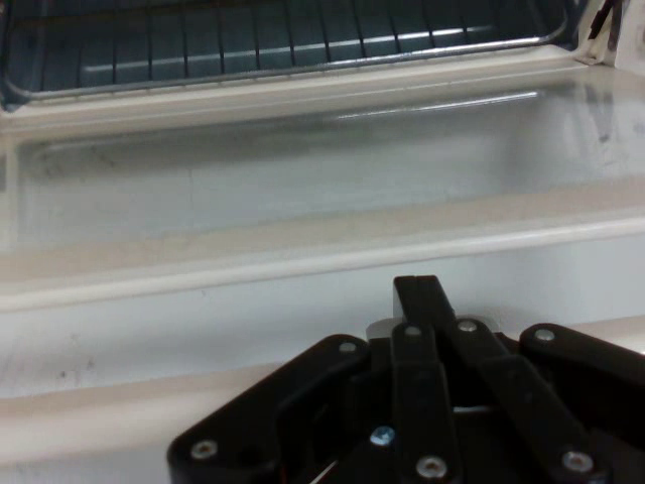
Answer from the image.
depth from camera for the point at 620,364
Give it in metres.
It's roughly 0.133 metres from the lens.
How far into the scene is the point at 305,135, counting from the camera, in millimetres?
Roughly 406 millimetres from the viewpoint.
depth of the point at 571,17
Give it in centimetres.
Somewhere near 41.1 centimetres.
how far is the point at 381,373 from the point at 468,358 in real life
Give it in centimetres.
Around 1.9 centimetres, point to point.
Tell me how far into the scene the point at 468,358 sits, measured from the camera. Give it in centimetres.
Its depth is about 13.3 centimetres.
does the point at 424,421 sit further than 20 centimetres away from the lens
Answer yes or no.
no
